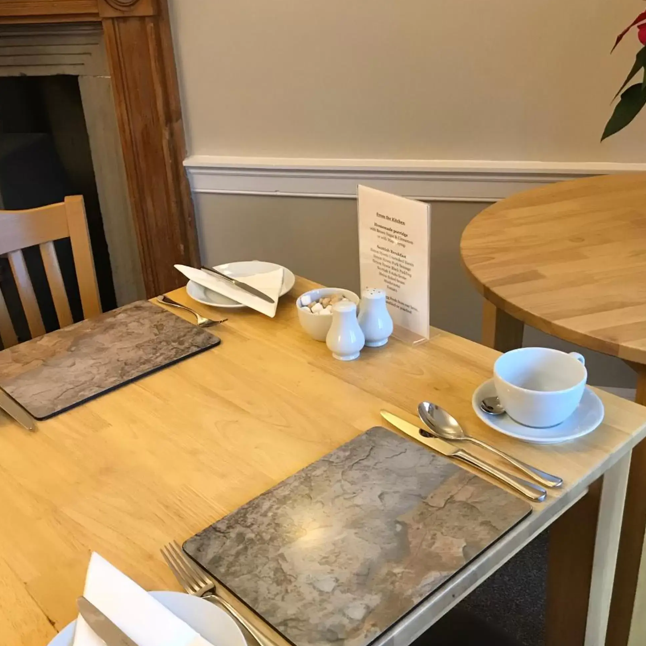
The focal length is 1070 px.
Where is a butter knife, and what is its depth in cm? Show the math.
Position in the image: (465, 458)
Edges: (379, 412), (545, 497)
Size in the image = √((545 - 379)² + (497 - 412)²) = 186 px
Real size ≈ 18.0 cm
Distance = focal length · real size / size in the image = 1070 · 18.0 / 186 = 103.5 cm
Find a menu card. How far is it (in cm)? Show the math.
Position in the image: (396, 258)
Edges: (378, 190), (416, 341)
Size in the image = √((416 - 378)² + (341 - 190)²) = 156 px
Real size ≈ 18.1 cm
Distance = focal length · real size / size in the image = 1070 · 18.1 / 156 = 124.1 cm
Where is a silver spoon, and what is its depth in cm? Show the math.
Position in the image: (458, 434)
Edges: (417, 409), (559, 486)
Size in the image = √((559 - 417)² + (486 - 409)²) = 162 px
Real size ≈ 16.5 cm
Distance = focal length · real size / size in the image = 1070 · 16.5 / 162 = 109.0 cm
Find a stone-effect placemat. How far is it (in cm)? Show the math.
Position in the image: (355, 541)
Edges: (226, 586), (507, 490)
Size in the image = √((507 - 226)² + (586 - 490)²) = 297 px
Real size ≈ 26.4 cm
Distance = focal length · real size / size in the image = 1070 · 26.4 / 297 = 95.1 cm
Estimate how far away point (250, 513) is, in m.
0.995
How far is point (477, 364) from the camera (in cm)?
120.9
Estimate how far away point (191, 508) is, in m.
1.019
